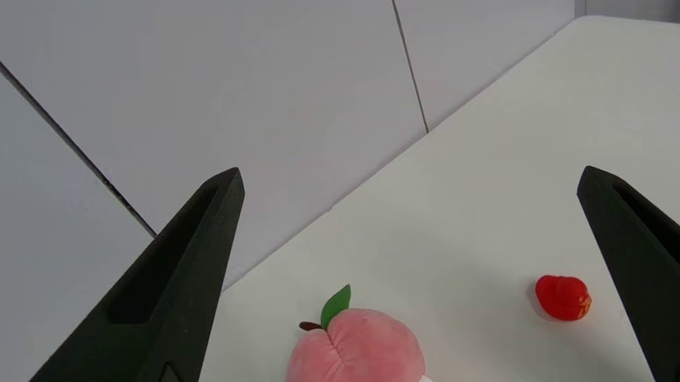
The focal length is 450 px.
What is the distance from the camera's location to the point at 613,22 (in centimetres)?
76.6

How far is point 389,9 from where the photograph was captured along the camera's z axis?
0.586 metres

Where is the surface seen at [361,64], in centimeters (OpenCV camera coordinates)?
(3.0, -16.8, 59.7)

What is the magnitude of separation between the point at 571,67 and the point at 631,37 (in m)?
0.122

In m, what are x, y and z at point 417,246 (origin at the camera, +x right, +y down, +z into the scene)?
(0.097, 0.068, 0.543)

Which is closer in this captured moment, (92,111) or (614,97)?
(92,111)

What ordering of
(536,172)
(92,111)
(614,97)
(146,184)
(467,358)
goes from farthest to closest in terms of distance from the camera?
1. (614,97)
2. (536,172)
3. (146,184)
4. (92,111)
5. (467,358)

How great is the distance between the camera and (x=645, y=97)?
1.942ft

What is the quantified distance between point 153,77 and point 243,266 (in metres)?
0.269

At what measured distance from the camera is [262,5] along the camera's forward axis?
0.497 m

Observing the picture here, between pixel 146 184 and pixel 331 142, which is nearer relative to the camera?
pixel 146 184

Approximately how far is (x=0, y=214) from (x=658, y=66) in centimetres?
84.4

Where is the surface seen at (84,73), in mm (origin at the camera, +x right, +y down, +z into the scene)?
(-233, -108, 434)

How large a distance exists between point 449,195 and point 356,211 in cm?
13.3

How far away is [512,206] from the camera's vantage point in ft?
1.754

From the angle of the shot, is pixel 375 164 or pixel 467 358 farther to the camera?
pixel 375 164

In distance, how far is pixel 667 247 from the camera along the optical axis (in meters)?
0.084

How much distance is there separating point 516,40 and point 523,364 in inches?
22.50

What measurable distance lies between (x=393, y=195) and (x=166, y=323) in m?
0.562

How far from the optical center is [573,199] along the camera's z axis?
19.90 inches

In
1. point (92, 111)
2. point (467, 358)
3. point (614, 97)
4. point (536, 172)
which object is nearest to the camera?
point (467, 358)

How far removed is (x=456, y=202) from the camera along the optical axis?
574 millimetres

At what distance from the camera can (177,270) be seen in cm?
8.7
